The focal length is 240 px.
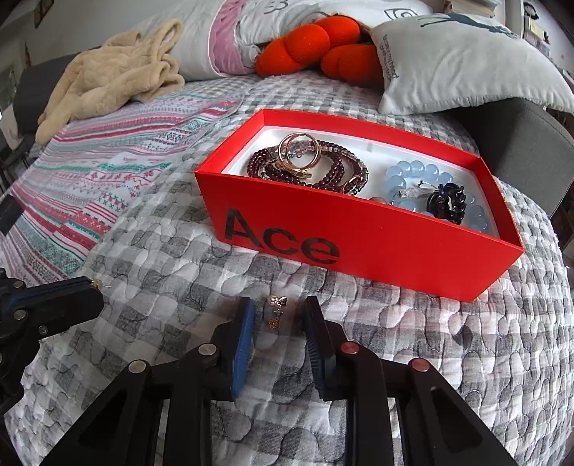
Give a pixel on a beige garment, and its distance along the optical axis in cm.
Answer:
[110,77], 56.9 cm

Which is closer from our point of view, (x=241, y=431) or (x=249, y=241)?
(x=241, y=431)

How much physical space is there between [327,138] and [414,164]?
0.07 m

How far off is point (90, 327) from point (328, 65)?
0.70 meters

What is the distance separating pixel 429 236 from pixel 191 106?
0.58 metres

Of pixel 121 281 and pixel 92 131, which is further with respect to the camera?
pixel 92 131

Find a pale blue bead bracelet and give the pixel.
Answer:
(414, 172)

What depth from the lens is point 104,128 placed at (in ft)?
1.66

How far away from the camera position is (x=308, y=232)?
122 mm

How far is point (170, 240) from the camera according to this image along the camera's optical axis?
0.16 meters

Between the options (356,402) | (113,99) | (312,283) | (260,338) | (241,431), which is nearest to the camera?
(356,402)

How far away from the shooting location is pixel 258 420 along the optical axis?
0.273 feet

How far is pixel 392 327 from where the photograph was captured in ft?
0.37

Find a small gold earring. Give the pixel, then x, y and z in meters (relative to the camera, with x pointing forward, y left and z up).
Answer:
(276, 310), at (0.123, 0.006, -0.042)

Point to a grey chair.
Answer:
[524, 146]

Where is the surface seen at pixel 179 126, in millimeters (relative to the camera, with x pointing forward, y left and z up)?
(371, 195, 199)

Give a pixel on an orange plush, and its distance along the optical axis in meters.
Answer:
(317,50), 0.497 meters

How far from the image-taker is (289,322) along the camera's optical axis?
0.12m

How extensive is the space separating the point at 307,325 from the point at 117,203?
0.29 m

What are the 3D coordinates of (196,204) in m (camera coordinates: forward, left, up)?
(0.182, 0.074, 0.023)

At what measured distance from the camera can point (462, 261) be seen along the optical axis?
0.10 metres

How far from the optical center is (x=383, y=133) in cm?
15.3
